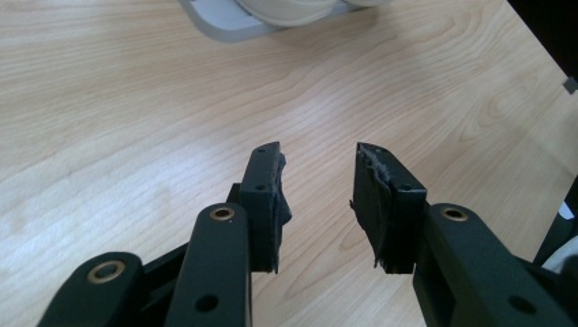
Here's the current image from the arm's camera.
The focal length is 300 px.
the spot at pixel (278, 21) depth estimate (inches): 8.7
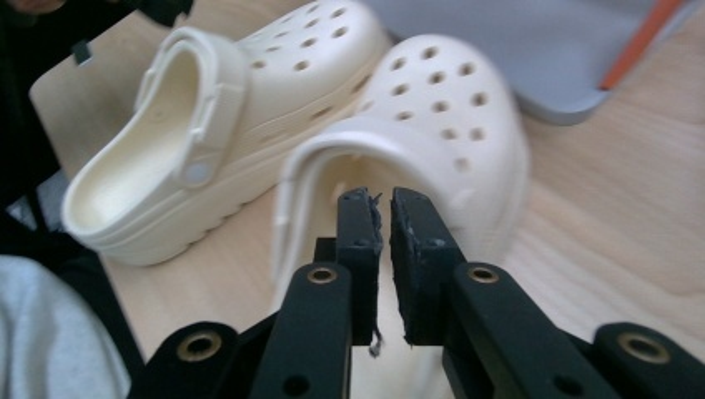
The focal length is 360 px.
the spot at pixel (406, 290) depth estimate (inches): 3.3
